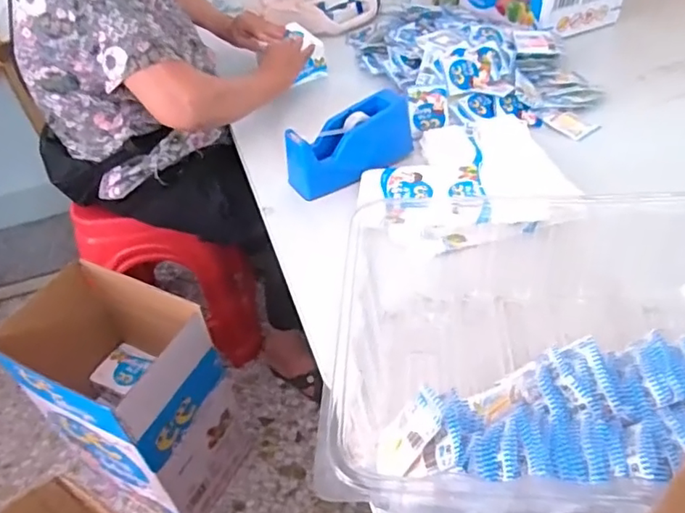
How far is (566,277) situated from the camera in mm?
702

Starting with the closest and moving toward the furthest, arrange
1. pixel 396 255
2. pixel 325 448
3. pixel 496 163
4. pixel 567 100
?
pixel 325 448, pixel 396 255, pixel 496 163, pixel 567 100

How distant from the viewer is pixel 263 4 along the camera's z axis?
136.8 cm

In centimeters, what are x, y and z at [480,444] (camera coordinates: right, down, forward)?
(11.6, 15.8, 47.4)

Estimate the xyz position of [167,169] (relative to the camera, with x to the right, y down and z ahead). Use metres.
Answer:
(-0.331, -0.166, 1.073)

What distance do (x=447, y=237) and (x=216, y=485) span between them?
800 millimetres

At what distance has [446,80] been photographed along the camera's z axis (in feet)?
3.265

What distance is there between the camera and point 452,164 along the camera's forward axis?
0.879m

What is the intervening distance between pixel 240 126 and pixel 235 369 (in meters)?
0.714

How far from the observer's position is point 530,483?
17.41 inches

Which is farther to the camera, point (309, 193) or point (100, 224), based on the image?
point (100, 224)

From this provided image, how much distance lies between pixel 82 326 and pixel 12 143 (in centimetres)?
104.7

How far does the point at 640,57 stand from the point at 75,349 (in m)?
1.379

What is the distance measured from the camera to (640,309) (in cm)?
67.3

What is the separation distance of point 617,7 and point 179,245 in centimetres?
112.4

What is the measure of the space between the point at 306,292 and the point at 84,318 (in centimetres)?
60.2

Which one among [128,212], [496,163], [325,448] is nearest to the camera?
[325,448]

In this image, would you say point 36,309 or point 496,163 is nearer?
point 496,163

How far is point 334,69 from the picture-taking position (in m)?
1.256

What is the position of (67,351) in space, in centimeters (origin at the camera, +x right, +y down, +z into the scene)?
(-56.5, 19.5, 116.3)

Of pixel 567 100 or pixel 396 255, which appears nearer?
pixel 396 255

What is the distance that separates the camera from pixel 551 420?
0.491 metres

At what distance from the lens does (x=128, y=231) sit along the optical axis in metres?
1.225
